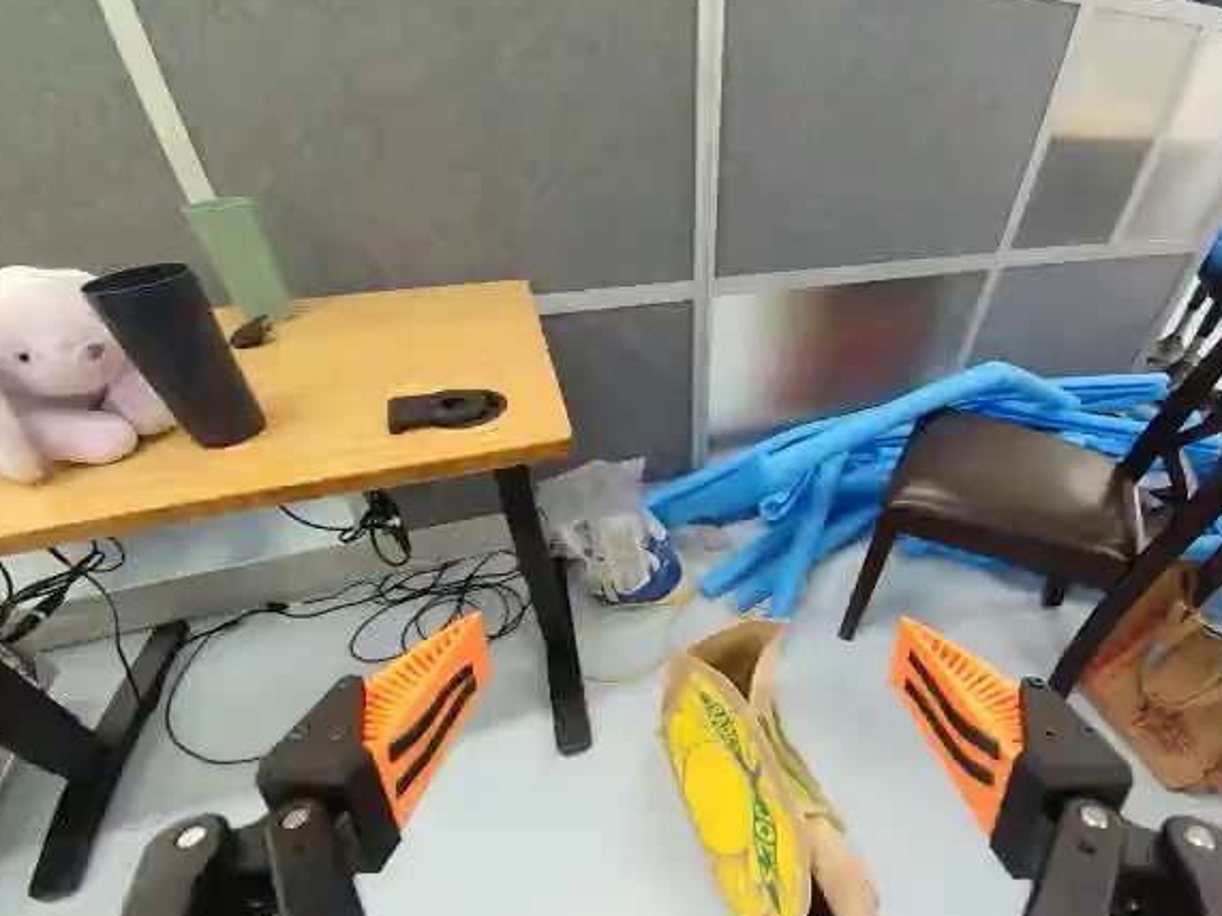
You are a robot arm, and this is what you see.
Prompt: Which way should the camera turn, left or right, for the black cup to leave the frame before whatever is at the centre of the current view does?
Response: Right.

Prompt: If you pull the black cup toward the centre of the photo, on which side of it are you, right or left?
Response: Right.

